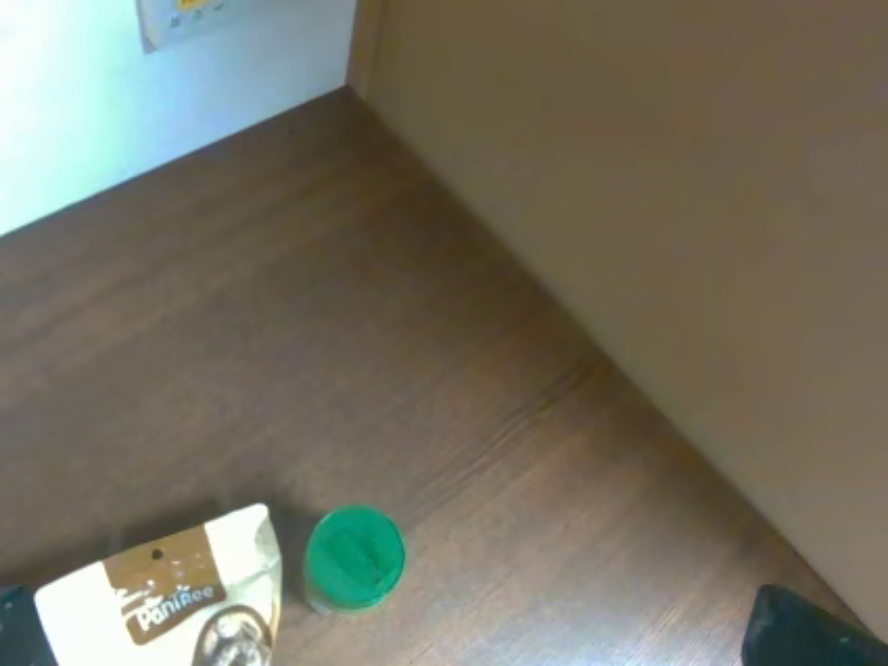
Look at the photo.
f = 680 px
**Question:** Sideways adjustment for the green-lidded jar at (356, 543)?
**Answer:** 3.1 centimetres to the left.

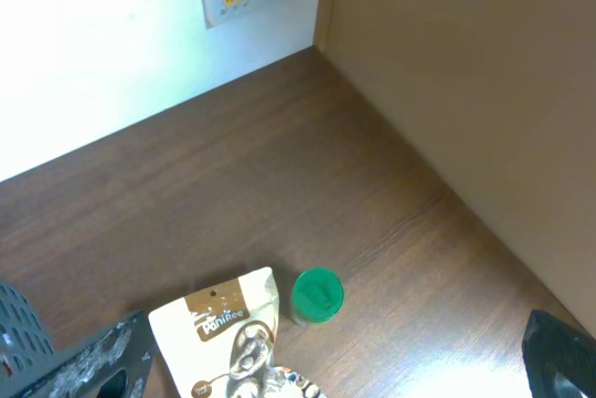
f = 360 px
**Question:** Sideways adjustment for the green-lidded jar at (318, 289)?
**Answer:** 3.1 centimetres to the left.

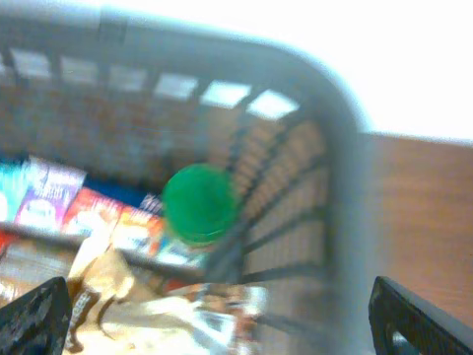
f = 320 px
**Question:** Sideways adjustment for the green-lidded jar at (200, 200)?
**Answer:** 2.3 centimetres to the left.

